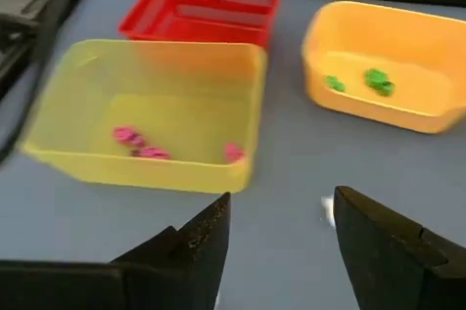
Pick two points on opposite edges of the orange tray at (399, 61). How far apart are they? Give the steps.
True size ≈ 11.3 cm
Edges: (389, 123), (410, 11)
Apparent size = √((410 - 389)² + (123 - 11)²) = 114 px
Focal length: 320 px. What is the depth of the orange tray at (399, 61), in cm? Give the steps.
Depth = focal length · true size / apparent size = 320 · 11.3 / 114 = 31.7 cm
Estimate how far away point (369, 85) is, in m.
0.329
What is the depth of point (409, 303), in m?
0.064
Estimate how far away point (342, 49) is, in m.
0.350
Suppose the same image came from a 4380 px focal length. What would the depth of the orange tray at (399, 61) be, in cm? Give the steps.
Depth = focal length · true size / apparent size = 4380 · 11.3 / 114 = 434.2 cm
